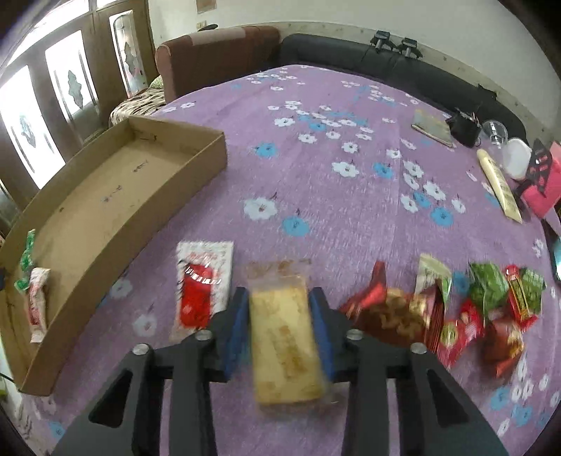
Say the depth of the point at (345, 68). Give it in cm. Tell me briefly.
98.0 centimetres or so.
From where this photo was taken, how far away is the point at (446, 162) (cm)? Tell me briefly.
It's 21.7 centimetres away.
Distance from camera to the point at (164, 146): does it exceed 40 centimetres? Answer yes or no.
No.
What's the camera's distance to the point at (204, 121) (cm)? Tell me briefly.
Close to 25.8 centimetres.
